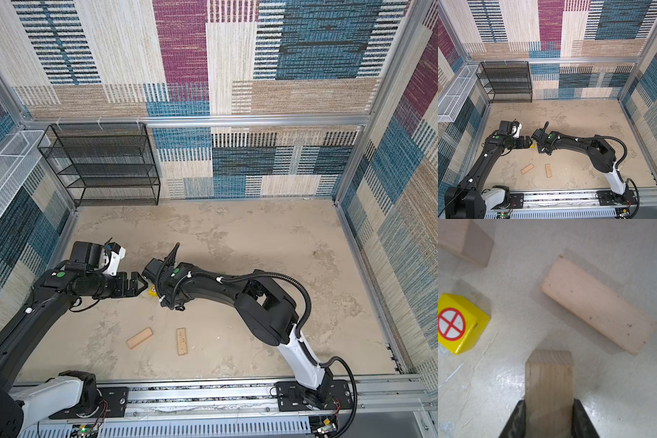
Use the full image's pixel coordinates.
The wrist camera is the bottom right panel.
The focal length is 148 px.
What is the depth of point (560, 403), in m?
0.09
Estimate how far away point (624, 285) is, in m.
0.10
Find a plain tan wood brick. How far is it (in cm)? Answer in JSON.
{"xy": [549, 379], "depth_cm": 8.5}
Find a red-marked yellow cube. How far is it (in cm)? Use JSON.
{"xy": [456, 323], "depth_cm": 9.8}
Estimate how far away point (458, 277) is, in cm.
11.5
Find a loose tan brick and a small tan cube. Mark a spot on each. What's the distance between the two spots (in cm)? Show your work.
Loose tan brick: pixel (598, 304), depth ≈ 9.3 cm
Small tan cube: pixel (455, 232), depth ≈ 8.1 cm
Gap across the image ≈ 9.0 cm
Depth gap = 9.3 − 8.1 = 1.2 cm
Distance = √(gap across the image² + depth gap²) = √(9.0² + 1.2²) = 9.1 cm
